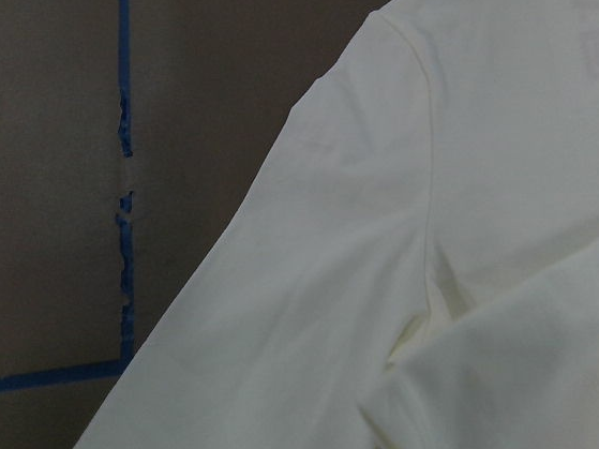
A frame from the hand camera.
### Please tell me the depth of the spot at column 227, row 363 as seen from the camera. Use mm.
286 mm.

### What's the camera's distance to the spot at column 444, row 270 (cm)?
26.0 cm.

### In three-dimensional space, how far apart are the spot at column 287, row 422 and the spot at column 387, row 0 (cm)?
26.2 cm.

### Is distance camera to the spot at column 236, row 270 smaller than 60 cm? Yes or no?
Yes.

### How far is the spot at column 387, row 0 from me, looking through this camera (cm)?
31.7 cm.

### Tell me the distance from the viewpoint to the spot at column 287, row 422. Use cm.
26.4 cm.

